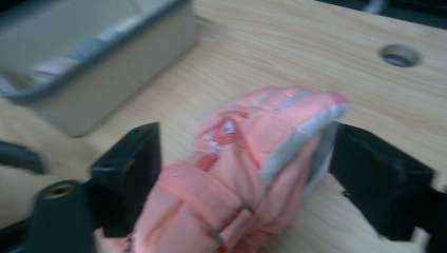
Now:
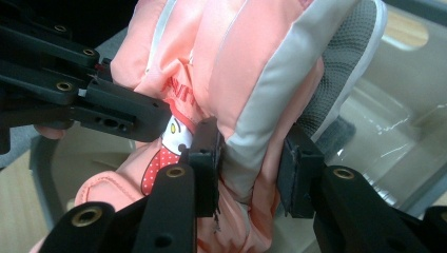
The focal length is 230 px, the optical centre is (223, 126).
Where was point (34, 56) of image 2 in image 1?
out of view
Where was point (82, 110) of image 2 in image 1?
moved
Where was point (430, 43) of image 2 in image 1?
out of view
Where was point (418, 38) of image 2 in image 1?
out of view
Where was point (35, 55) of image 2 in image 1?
out of view
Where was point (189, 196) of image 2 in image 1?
on the gripper
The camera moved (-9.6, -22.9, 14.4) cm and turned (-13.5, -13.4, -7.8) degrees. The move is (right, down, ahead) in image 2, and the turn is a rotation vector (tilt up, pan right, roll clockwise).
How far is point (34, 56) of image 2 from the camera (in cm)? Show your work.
Same point in image 1: out of view, so can't triangulate
Depth by eye ≈ 11.2 cm
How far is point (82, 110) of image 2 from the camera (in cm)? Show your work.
Same point in image 1: it moved, so can't triangulate
Depth by eye ≈ 9.6 cm
